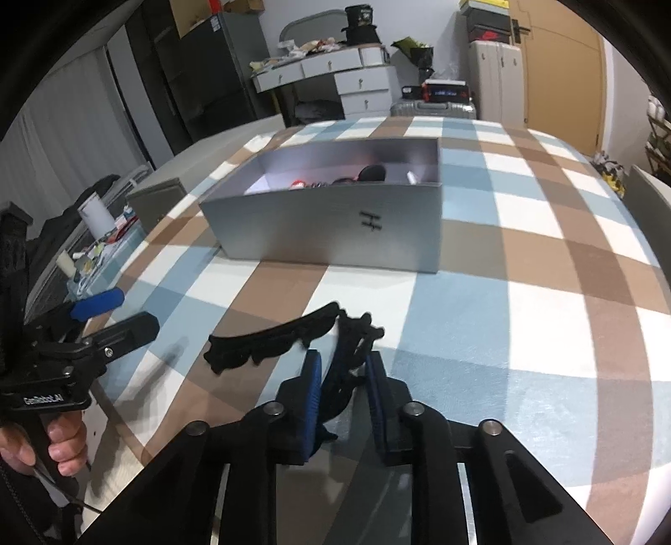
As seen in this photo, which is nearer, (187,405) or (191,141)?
(187,405)

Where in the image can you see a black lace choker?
(277, 344)

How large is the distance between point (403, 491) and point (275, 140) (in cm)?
63.3

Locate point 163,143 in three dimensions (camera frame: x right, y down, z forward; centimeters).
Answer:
(-195.9, -161.8, 196.0)

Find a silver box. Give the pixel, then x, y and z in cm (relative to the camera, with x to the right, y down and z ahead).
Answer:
[336,227], at (-0.4, -4.0, 15.9)

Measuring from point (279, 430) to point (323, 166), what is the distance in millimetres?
223

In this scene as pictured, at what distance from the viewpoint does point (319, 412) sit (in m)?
0.116

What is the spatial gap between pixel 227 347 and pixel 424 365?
0.118 m

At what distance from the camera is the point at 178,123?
5.748ft

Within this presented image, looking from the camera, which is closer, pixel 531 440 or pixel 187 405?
pixel 531 440

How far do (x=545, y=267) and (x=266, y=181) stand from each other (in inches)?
10.76

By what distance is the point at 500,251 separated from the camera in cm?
16.5

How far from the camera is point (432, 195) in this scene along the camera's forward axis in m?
0.123

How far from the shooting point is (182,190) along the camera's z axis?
1.326 ft

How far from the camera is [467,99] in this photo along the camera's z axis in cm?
93.7

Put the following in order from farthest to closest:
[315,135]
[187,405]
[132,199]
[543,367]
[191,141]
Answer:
[191,141], [132,199], [315,135], [187,405], [543,367]

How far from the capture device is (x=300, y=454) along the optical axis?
0.211 ft

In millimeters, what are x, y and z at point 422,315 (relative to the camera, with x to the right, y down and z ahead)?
(46, 14, 146)

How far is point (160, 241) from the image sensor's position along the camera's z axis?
30.5cm
